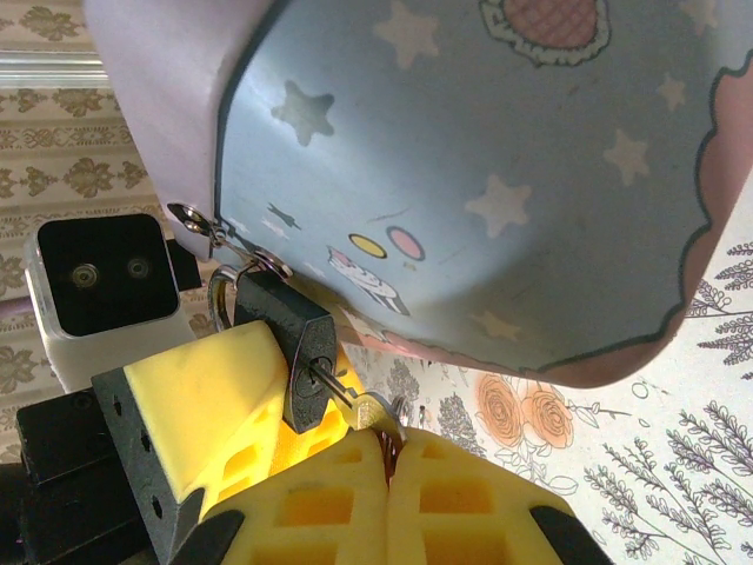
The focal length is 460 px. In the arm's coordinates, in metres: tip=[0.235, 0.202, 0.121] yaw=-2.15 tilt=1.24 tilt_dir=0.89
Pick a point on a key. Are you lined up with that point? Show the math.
Key: at (359, 404)
Going straight down, the gripper lands at: (744, 362)
Offset right in the picture ≈ -0.010 m
Offset up in the picture ≈ 0.008 m, ignoring height (the point only appears below the landing spot because of the viewpoint)
Picture right, in the arm's axes = (cos(yaw), sin(yaw)) = (cos(-2.15), sin(-2.15)) = (-0.547, -0.837)
Picture up, in the arm's axes = (-sin(yaw), cos(yaw)) = (0.837, -0.547)
Move = offset right × picture right + offset up × picture up = -0.010 × (-0.547, -0.837) + 0.008 × (0.837, -0.547) = (0.012, 0.004) m
Target = tip + move = (0.235, 0.202) + (0.012, 0.004) = (0.247, 0.206) m
Length of the move = √(0.012² + 0.004²) = 0.013 m
Lined up (within 0.02 m)? 0.013 < 0.02, so yes
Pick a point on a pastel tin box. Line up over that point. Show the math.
Pastel tin box: at (494, 212)
Going straight down, the gripper lands at: (744, 362)
Offset right in the picture ≈ 0.020 m, ignoring height (the point only appears left of the landing spot because of the viewpoint)
Offset up in the picture ≈ 0.054 m
Picture right, in the arm's axes = (cos(yaw), sin(yaw)) = (cos(-2.15), sin(-2.15)) = (-0.547, -0.837)
Picture up, in the arm's axes = (-sin(yaw), cos(yaw)) = (0.837, -0.547)
Move = offset right × picture right + offset up × picture up = 0.020 × (-0.547, -0.837) + 0.054 × (0.837, -0.547) = (0.034, -0.046) m
Target = tip + move = (0.235, 0.202) + (0.034, -0.046) = (0.269, 0.156) m
Length of the move = √(0.034² + (-0.046)²) = 0.057 m
Already lined up (within 0.02 m)? 0.057 ≥ 0.02, so no
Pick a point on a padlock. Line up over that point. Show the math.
Padlock: at (295, 346)
Going straight down, the gripper lands at: (744, 362)
Offset right in the picture ≈ -0.020 m
Offset up in the picture ≈ 0.018 m
Picture right, in the arm's axes = (cos(yaw), sin(yaw)) = (cos(-2.15), sin(-2.15)) = (-0.547, -0.837)
Picture up, in the arm's axes = (-sin(yaw), cos(yaw)) = (0.837, -0.547)
Move = offset right × picture right + offset up × picture up = -0.020 × (-0.547, -0.837) + 0.018 × (0.837, -0.547) = (0.026, 0.007) m
Target = tip + move = (0.235, 0.202) + (0.026, 0.007) = (0.261, 0.209) m
Length of the move = √(0.026² + 0.007²) = 0.027 m
Already lined up (within 0.02 m)? 0.027 ≥ 0.02, so no
